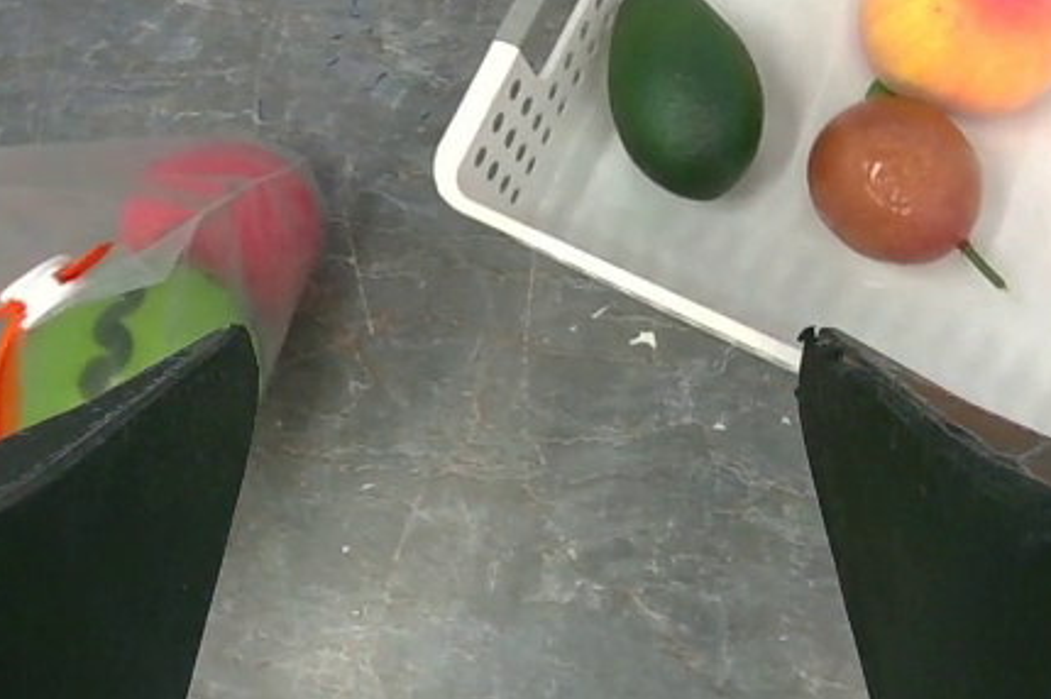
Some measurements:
Of the two upright gridlines in a rule-of-thirds overlay, which one, right or left, is closer to the brown fruit at (890,167)?
right
Using clock directions with 12 straight ahead, is the brown fruit at (890,167) nearer 3 o'clock or 9 o'clock for someone behind the camera facing the same way?
3 o'clock
